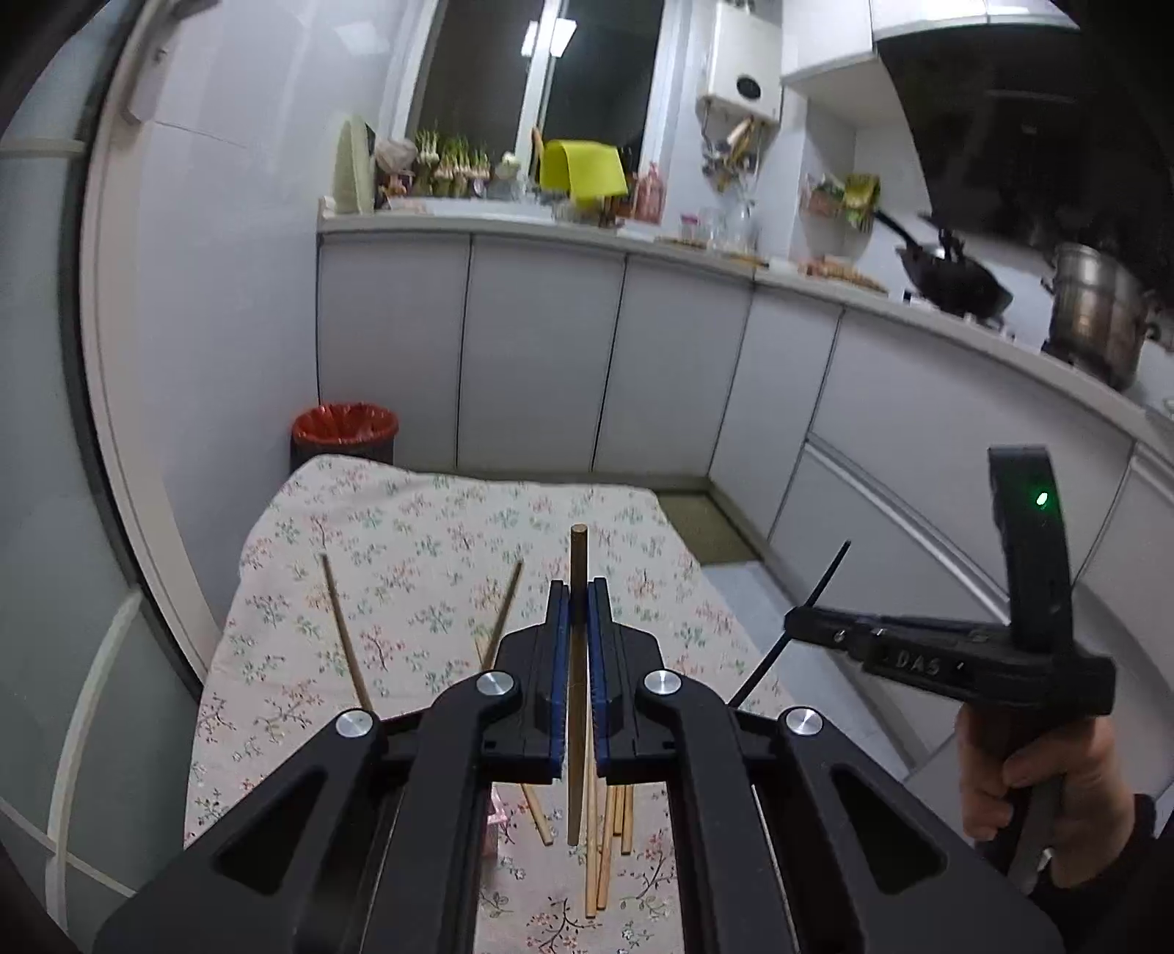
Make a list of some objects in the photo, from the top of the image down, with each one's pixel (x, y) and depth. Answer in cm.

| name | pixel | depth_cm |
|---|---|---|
| green plant | [426, 141] | 122.4 |
| yellow-green cloth | [585, 170] | 111.9 |
| glass jar | [712, 223] | 141.7 |
| glass jar | [742, 224] | 143.3 |
| glass jar | [690, 224] | 148.7 |
| black trash can | [365, 431] | 99.6 |

